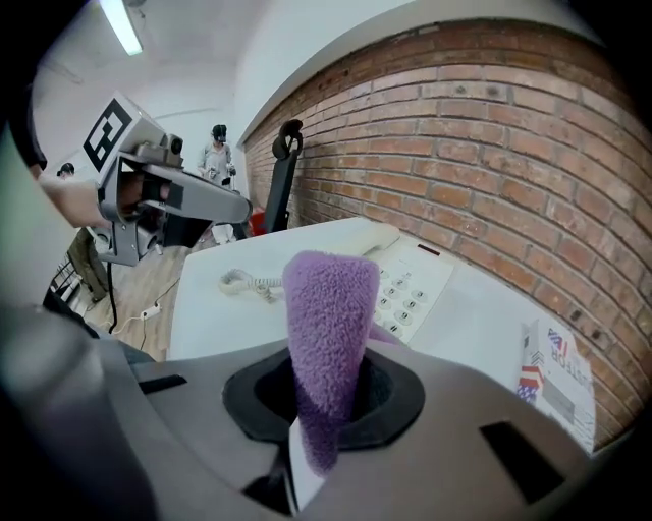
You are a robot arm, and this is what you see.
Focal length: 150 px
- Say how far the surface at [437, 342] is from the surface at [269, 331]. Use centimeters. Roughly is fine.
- ~22 cm.
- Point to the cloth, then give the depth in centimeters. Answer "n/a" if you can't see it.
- [328, 337], 6 cm
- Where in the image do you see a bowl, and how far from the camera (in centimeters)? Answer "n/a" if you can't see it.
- n/a
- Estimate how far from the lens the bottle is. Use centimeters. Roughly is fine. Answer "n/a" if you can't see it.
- n/a
